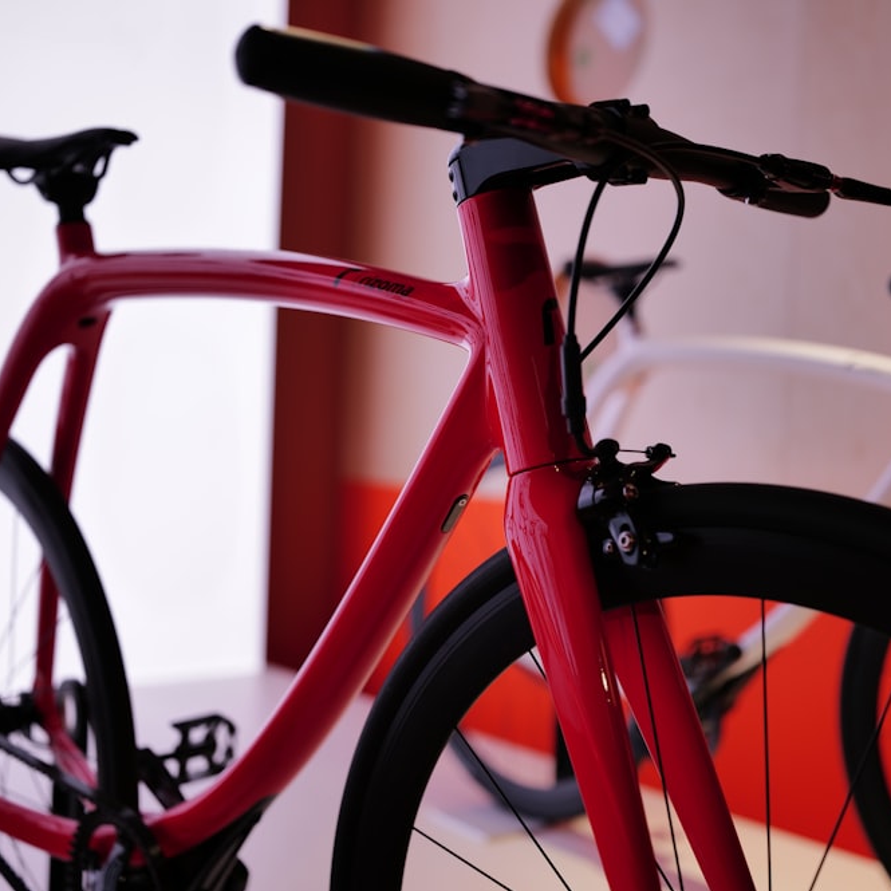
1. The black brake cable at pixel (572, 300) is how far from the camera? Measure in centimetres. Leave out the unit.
108.5
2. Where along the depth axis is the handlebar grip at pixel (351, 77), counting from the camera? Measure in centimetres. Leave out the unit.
92.1
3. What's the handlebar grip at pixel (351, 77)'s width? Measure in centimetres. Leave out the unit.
3.8
